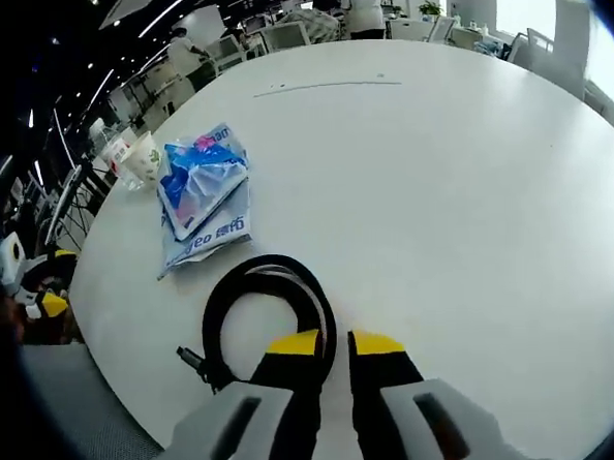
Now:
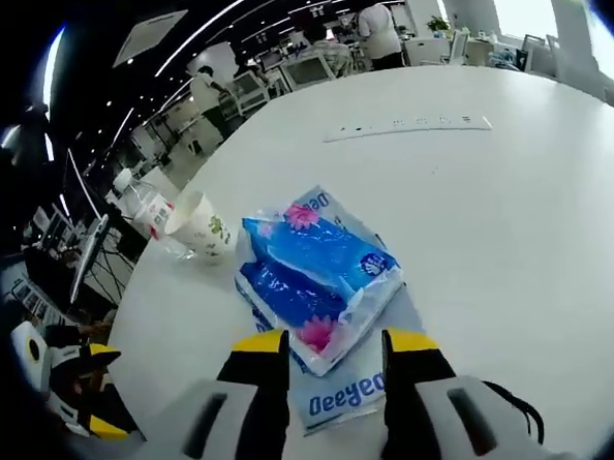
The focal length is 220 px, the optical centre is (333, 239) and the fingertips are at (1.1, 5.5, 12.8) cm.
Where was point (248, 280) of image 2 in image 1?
[164, 187]
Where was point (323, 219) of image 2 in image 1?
[216, 144]
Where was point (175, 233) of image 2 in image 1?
[125, 161]
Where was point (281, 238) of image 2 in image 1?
[188, 158]
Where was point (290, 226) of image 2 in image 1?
[197, 150]
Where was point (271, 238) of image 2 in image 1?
[182, 158]
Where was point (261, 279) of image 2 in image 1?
[170, 185]
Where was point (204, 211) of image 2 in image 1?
[147, 144]
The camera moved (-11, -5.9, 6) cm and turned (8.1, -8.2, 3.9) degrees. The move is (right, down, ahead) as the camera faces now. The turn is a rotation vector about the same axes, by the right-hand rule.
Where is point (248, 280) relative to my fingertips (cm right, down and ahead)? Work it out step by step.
Match in image 1: (164, 187)
Lens distortion: too large to triangulate
Depth by eye: about 19.5 cm
Right of the camera: about -8.0 cm
Down from the camera: about 4.0 cm
From the fingertips = (right, down, depth) - fingertips = (-8.0, 4.0, 19.5) - (1.1, 5.5, 12.8) = (-9.1, -1.5, 6.7) cm
Between the fingers? no
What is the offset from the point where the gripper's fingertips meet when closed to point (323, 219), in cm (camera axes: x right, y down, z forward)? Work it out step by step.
Match in image 1: (216, 144)
Lens distortion: too large to triangulate
Depth by eye: about 20.4 cm
Right of the camera = (x - centre x) * depth / focal length = (323 - 333) * 20.4 / 220 = -0.9 cm
Down from the camera = (y - centre y) * depth / focal length = (219 - 239) * 20.4 / 220 = -1.9 cm
From the fingertips = (right, down, depth) - fingertips = (-0.9, -1.9, 20.4) - (1.1, 5.5, 12.8) = (-2.0, -7.4, 7.6) cm
Between the fingers? no
